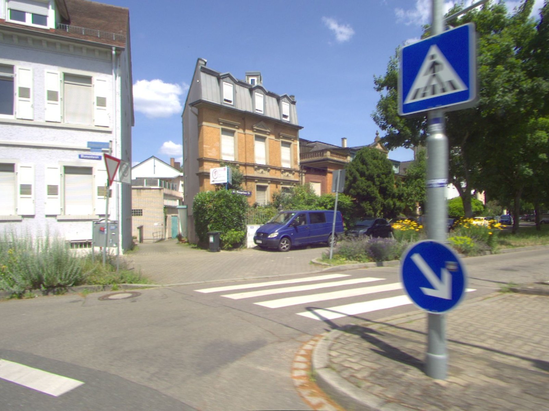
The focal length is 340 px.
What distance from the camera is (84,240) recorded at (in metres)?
13.9

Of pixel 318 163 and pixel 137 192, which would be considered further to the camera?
pixel 137 192

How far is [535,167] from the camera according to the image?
21150 millimetres

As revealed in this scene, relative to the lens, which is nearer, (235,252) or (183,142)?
(235,252)

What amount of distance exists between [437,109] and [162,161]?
235ft

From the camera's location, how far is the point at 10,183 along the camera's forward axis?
1320cm

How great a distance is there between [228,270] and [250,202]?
9.78 meters

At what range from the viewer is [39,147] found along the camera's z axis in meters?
13.4

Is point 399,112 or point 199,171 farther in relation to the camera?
point 199,171

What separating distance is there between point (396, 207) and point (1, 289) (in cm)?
2408

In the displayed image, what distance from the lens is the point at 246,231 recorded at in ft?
55.6

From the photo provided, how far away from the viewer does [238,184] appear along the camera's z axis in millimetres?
19159

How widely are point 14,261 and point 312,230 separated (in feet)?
39.1

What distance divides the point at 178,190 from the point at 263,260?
45837 millimetres

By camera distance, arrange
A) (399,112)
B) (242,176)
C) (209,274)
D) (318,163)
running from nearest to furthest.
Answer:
(399,112) → (209,274) → (242,176) → (318,163)

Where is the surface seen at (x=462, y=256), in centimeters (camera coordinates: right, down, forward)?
(151, 40, 266)

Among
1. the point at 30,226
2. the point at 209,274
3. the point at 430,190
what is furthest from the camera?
the point at 430,190

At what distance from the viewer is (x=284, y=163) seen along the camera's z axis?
2472 centimetres

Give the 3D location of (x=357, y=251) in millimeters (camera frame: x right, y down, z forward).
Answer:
(2788, 1503, 11258)

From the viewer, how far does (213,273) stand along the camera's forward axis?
32.2ft

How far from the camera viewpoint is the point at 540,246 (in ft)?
53.1

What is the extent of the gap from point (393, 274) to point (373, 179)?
1793cm

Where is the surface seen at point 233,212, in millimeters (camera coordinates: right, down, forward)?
(-1970, 310, 16322)
